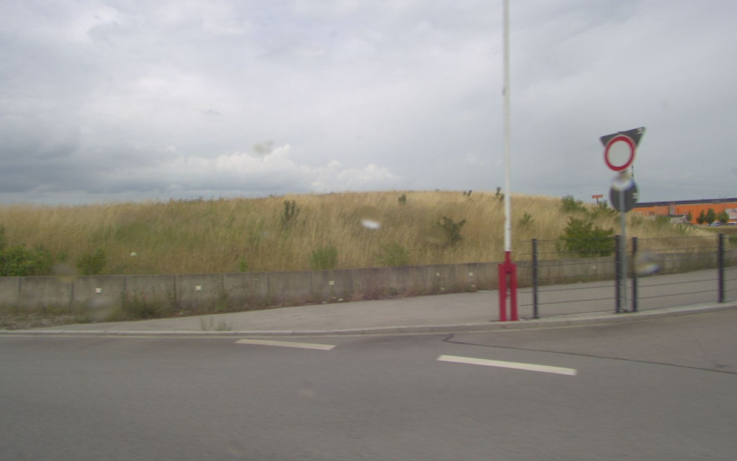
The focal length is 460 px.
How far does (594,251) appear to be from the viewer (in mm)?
17468

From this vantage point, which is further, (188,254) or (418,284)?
(188,254)

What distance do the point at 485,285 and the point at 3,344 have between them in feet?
33.8

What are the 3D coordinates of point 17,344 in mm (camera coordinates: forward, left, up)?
(6719, 5137, -1607)

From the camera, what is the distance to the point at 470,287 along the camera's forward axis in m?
12.1

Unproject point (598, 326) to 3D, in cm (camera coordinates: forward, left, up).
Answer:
(732, -372, -149)

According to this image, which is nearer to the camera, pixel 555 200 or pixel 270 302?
pixel 270 302

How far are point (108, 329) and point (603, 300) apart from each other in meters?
9.67

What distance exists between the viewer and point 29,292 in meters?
9.67

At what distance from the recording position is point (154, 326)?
25.3ft

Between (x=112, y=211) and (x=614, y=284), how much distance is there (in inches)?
684

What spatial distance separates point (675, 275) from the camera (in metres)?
16.4

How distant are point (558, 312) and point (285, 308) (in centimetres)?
544

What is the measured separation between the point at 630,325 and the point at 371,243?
404 inches

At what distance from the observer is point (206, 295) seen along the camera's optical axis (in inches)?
403

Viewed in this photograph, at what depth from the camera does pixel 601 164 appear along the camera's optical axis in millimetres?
8057

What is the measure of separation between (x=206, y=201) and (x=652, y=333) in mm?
20521

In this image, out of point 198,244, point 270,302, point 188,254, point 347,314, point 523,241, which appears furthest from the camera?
point 523,241

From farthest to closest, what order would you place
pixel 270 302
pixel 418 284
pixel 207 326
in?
pixel 418 284
pixel 270 302
pixel 207 326

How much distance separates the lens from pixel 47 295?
9.68 m

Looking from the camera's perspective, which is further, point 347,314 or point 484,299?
point 484,299

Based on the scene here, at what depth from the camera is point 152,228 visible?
1596 cm

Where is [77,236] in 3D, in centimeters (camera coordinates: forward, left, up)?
(1468, 926, -18)
